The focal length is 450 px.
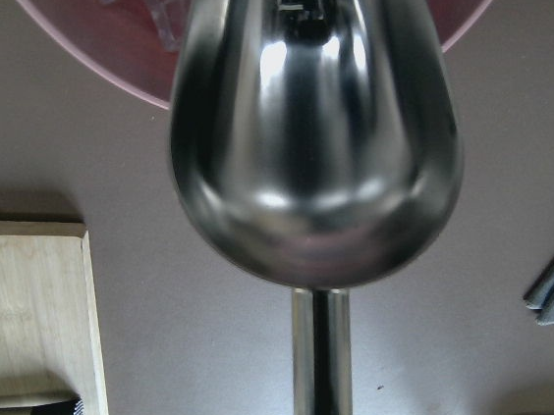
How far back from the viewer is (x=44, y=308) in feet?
1.077

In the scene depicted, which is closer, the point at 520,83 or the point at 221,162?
the point at 221,162

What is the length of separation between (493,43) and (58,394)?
0.422 meters

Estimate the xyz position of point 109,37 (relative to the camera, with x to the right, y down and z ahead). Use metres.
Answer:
(-0.067, -0.068, 0.180)

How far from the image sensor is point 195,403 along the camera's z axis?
1.455ft

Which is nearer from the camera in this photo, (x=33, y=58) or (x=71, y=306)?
(x=33, y=58)

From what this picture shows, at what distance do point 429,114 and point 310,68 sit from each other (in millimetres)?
29

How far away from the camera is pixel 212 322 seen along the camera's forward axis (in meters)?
0.385

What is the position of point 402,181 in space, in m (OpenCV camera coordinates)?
(0.026, -0.005, 0.095)

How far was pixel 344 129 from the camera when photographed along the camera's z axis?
3.48 inches

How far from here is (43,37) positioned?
0.803 ft

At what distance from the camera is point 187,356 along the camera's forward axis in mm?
405

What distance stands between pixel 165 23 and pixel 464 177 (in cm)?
24.2

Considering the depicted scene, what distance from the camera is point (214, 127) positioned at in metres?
0.093

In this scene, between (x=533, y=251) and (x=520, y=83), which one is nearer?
(x=520, y=83)

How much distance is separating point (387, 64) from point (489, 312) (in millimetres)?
411

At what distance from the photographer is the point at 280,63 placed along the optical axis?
0.085 metres

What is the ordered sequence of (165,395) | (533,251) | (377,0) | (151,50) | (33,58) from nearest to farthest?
(377,0) → (151,50) → (33,58) → (533,251) → (165,395)

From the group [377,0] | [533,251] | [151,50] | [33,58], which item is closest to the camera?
[377,0]

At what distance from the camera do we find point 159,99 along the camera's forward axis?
0.576 ft

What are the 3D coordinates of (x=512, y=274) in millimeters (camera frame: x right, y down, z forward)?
(212, 60, 408)

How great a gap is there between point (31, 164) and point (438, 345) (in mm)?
391

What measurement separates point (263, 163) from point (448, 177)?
0.140 feet
